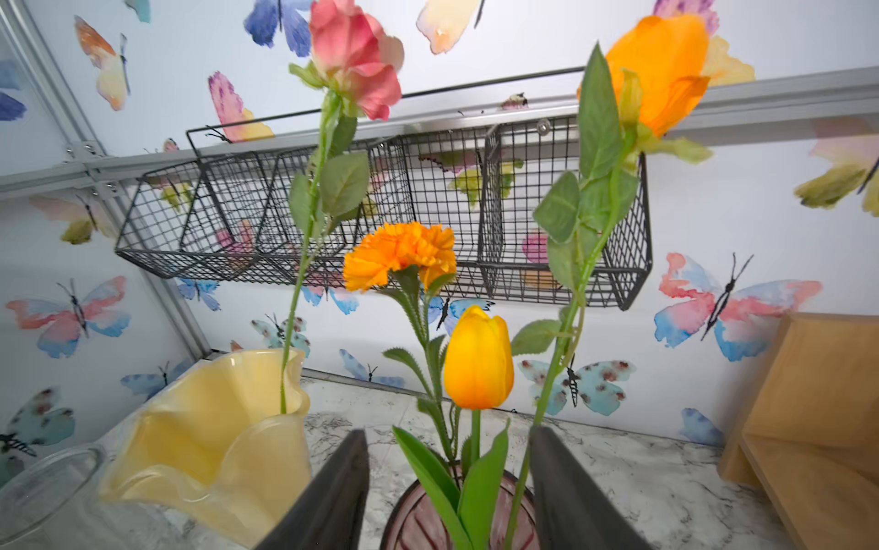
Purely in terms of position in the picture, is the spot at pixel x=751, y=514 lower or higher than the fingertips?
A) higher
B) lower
B
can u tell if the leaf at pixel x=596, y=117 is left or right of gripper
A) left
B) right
B
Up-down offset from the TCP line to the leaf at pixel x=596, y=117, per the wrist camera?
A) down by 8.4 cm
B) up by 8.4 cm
B
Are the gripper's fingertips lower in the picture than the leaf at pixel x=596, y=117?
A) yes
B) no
A
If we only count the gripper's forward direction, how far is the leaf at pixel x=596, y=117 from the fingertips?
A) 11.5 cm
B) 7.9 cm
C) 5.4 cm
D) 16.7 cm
A
